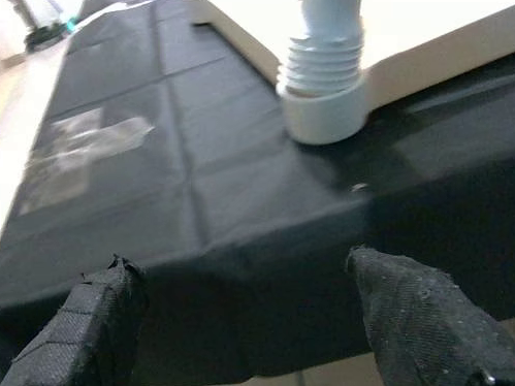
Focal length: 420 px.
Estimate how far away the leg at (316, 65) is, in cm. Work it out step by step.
Real size ≈ 5.0 cm
Opposite edges: (280, 66), (361, 64)
Apparent size = √((361 − 280)² + (66 − 64)²) = 81 px
Distance = focal length × real size ÷ apparent size = 420 × 5.0 ÷ 81 = 25.9 cm
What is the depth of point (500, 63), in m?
0.300
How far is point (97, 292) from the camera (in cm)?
8.3
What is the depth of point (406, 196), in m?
0.243
